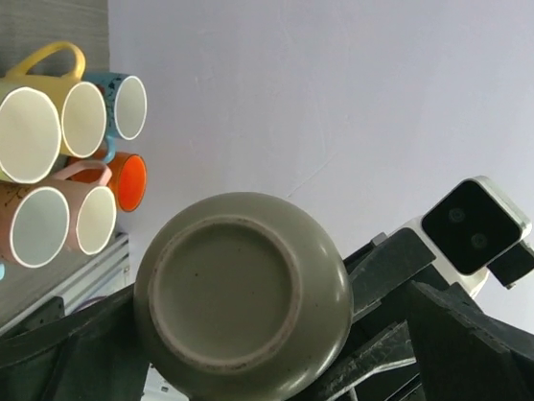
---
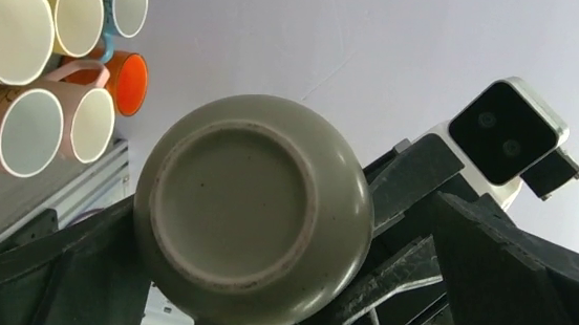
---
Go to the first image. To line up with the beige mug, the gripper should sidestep left.
